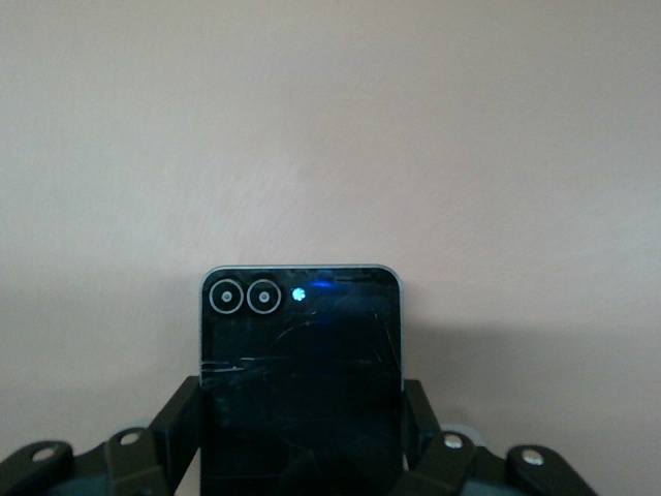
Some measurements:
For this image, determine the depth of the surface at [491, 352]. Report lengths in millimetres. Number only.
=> 179
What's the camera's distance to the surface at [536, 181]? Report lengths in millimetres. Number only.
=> 184
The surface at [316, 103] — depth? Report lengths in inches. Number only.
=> 7.4
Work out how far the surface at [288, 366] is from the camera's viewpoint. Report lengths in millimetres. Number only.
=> 143
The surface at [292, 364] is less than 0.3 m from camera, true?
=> Yes.
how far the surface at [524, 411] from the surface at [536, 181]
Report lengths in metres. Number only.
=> 0.105
